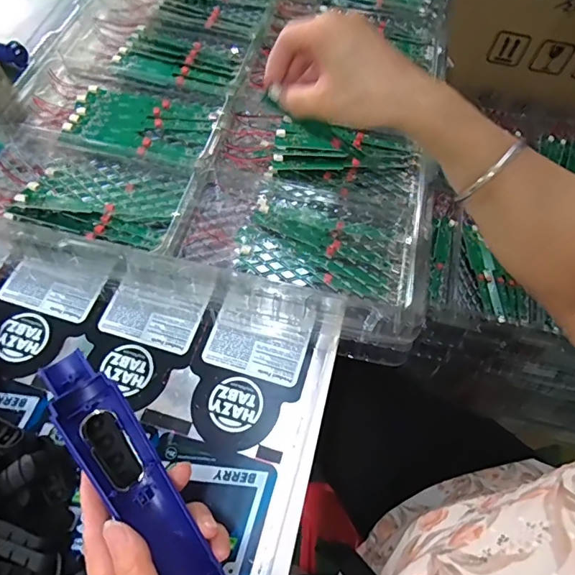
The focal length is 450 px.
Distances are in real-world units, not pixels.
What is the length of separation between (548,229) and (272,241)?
8.55 inches

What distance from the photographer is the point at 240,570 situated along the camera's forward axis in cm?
31.4

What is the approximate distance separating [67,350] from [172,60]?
1.107 ft

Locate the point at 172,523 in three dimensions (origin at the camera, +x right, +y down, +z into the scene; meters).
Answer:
(-0.070, 0.144, 0.280)

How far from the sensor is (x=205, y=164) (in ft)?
1.424

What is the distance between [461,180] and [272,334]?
0.638 feet

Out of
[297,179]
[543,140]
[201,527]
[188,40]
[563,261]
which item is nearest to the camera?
[201,527]

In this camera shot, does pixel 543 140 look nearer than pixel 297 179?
No

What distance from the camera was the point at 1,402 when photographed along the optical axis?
0.364 meters

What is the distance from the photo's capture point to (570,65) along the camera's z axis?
2.319 ft

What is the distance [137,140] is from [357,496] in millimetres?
520

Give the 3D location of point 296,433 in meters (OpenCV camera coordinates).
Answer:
(0.007, 0.113, 0.353)

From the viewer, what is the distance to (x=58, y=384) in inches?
10.97

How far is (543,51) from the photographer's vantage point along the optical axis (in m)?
0.702

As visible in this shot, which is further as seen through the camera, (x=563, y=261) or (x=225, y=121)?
(x=225, y=121)

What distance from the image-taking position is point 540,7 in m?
0.648

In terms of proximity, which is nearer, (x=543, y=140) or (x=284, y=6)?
(x=284, y=6)

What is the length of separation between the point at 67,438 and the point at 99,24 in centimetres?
49.6

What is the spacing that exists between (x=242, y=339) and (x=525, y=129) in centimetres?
60.2

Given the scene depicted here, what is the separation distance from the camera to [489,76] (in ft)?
2.425

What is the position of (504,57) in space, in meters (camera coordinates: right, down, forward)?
(0.354, -0.375, 0.718)

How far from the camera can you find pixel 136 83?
0.494 meters

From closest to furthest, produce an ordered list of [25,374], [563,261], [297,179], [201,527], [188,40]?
1. [201,527]
2. [563,261]
3. [25,374]
4. [297,179]
5. [188,40]
